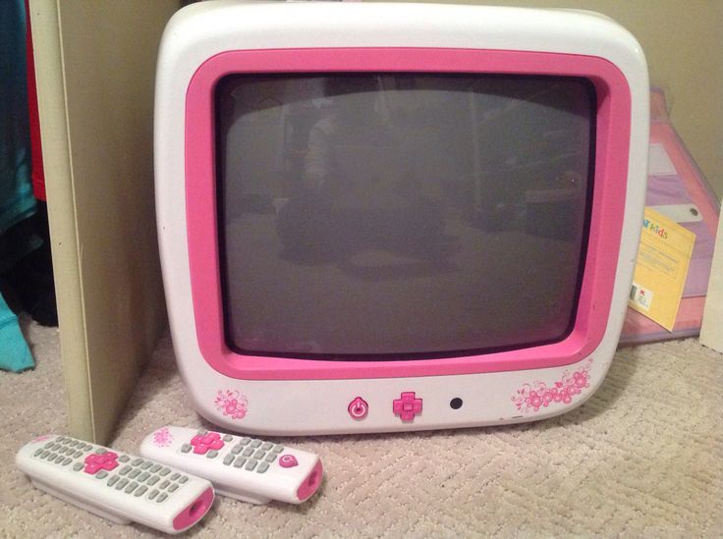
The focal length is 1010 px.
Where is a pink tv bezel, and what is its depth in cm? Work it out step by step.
Position in the image: (427, 64)
Endpoints: (188, 217), (624, 189)
Size in pixels = sqrt((624 - 188)^2 + (217 - 189)^2) = 437 px
Actual size: about 30.6 cm
Distance from the camera = focal length * actual size / size in pixels = 1010 * 30.6 / 437 = 70.7 cm
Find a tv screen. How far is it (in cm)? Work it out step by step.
Position in the image: (401, 211)
Endpoints: (218, 223), (589, 199)
Size in pixels = sqrt((589 - 218)^2 + (223 - 199)^2) = 372 px
Actual size: about 26.3 cm
Distance from the camera = focal length * actual size / size in pixels = 1010 * 26.3 / 372 = 71.4 cm
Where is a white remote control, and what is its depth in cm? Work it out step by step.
Position in the image: (115, 483)
Endpoints: (17, 456), (207, 509)
Size in pixels = sqrt((207 - 17)^2 + (509 - 456)^2) = 197 px
Actual size: about 13.3 cm
Distance from the camera = focal length * actual size / size in pixels = 1010 * 13.3 / 197 = 68.2 cm
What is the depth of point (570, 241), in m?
0.74
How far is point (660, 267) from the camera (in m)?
0.96
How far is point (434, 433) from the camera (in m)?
0.78
